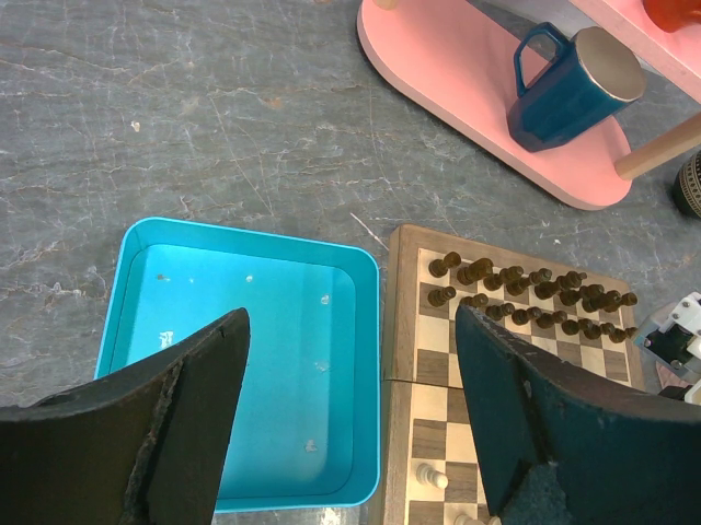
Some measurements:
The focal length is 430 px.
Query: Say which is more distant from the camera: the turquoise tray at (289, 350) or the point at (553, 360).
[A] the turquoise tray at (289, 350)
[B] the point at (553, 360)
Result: A
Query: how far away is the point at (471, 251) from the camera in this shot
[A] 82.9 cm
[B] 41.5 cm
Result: B
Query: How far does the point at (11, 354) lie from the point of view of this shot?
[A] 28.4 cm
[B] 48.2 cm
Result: A
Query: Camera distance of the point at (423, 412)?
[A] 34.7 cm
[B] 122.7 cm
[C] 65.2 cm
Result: A
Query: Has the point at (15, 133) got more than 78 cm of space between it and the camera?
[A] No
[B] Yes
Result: A
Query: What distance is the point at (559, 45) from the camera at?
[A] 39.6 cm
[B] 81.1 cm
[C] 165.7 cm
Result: A
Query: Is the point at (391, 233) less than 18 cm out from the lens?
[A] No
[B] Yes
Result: A
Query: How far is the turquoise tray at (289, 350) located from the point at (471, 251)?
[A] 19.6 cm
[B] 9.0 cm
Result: A
